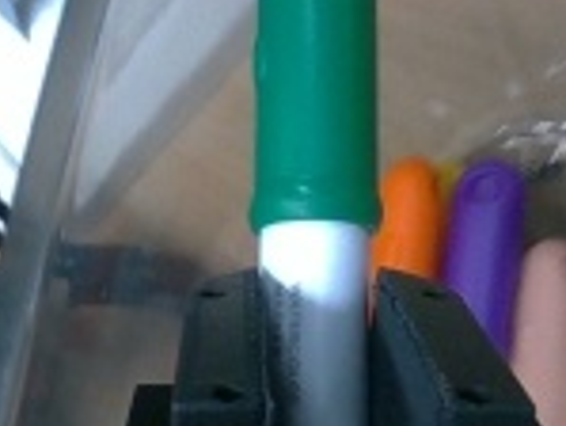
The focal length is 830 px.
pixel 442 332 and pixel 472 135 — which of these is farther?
pixel 472 135

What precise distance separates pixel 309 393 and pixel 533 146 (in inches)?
5.76

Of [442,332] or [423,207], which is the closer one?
[442,332]

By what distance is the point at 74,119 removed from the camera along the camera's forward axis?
0.392 feet

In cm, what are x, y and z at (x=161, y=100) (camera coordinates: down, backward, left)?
(-3.7, -28.1, 4.1)

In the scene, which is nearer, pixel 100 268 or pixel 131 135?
pixel 100 268

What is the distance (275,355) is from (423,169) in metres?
0.105

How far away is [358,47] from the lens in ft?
0.353

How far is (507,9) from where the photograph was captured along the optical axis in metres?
0.241

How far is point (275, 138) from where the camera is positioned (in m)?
0.106

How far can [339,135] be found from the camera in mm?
104

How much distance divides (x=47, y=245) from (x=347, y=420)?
4.9 centimetres

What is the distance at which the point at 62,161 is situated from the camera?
119mm

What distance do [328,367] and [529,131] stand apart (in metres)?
0.145

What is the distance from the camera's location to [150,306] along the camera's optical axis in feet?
0.791

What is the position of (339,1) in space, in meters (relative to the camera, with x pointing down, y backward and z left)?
(-0.026, -0.105, -0.007)

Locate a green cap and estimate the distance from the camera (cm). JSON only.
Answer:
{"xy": [313, 62], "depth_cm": 10.4}

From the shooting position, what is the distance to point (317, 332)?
101 mm
